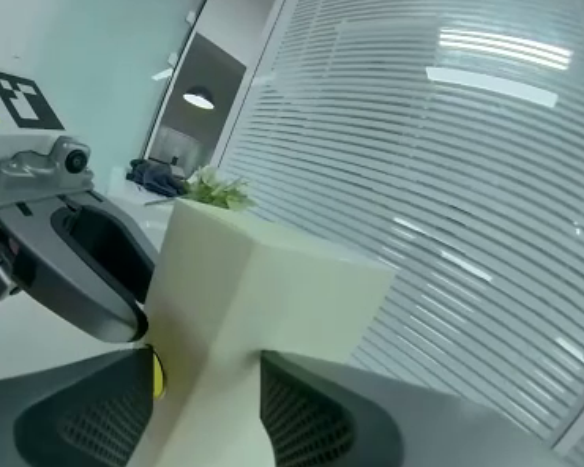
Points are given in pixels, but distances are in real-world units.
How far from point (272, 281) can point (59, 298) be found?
98 mm

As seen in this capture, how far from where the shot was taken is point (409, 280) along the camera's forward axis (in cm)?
46.5

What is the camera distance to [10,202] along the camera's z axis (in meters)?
0.062

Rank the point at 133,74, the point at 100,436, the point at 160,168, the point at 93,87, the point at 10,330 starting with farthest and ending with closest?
1. the point at 133,74
2. the point at 93,87
3. the point at 160,168
4. the point at 10,330
5. the point at 100,436

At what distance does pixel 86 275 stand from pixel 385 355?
1.679 feet

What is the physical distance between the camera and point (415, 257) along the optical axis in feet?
1.533

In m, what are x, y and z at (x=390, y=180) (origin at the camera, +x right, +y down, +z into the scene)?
(0.212, -0.110, 0.519)

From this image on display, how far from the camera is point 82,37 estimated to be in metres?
0.802

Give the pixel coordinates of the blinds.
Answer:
[493, 153]

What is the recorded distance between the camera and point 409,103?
51.3 cm

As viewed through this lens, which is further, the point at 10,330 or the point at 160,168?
the point at 160,168

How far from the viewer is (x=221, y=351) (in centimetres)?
8.4

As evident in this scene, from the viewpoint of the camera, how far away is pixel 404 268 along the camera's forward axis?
0.474 meters

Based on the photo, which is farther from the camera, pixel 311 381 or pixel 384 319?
pixel 384 319

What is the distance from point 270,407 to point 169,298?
0.218 ft

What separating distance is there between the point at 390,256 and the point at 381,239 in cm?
4.0

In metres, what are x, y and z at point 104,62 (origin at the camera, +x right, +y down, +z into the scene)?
(-1.040, -1.094, 0.968)

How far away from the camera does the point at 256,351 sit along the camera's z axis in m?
0.095
